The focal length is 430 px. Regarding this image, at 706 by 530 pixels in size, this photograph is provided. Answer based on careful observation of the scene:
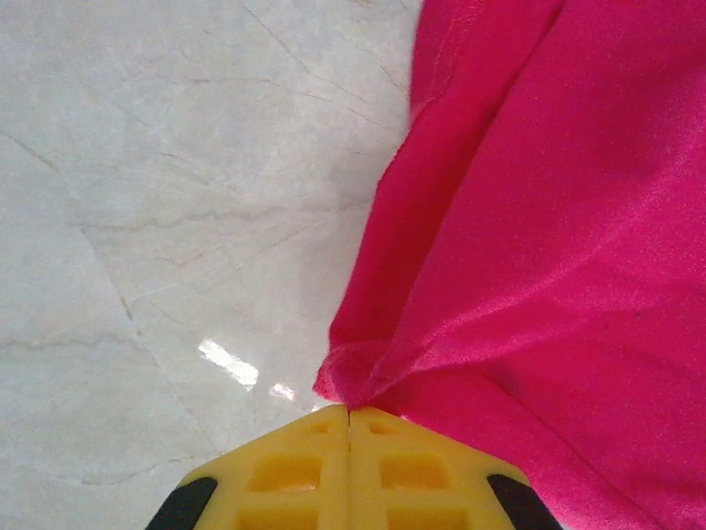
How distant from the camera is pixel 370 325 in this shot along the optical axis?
0.164 m

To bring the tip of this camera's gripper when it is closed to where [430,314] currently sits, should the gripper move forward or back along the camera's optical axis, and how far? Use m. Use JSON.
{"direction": "forward", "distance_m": 0.064}

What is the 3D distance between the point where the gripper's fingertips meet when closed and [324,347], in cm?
8.1

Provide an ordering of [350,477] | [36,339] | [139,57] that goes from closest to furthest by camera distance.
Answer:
[350,477] < [139,57] < [36,339]

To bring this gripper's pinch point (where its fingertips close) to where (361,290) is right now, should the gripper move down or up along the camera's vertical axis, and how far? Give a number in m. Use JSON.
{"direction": "up", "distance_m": 0.026}

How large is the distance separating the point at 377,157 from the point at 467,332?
0.073m

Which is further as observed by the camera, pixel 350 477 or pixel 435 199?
pixel 435 199

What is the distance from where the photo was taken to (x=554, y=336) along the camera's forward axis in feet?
0.549

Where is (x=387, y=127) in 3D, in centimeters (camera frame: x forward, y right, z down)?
(15.7, 1.5, -5.0)

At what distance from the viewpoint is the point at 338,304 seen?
17.0 centimetres

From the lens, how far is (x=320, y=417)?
8.3 cm

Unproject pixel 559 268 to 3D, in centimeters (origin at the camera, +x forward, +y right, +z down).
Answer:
(15.6, 7.7, 0.1)

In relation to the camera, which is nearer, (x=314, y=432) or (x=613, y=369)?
(x=314, y=432)

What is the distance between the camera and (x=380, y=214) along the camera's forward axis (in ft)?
0.529

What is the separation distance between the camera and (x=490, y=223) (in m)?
0.156

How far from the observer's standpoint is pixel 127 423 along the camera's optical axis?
18.5 cm

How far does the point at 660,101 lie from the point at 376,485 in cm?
16.1

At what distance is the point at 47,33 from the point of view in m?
0.155

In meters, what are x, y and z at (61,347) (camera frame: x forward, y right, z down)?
(0.179, -0.119, 0.034)

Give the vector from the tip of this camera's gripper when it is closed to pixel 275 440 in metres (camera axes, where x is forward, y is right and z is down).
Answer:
(-0.018, -0.013, -0.005)

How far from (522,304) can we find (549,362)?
2.9cm

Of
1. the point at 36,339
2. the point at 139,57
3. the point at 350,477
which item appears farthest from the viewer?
the point at 36,339

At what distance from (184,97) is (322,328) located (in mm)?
101

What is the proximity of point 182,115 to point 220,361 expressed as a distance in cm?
9.7

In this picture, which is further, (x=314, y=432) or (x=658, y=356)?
(x=658, y=356)

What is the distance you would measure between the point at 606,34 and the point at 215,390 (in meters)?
0.198

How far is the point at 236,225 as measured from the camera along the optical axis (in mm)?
166
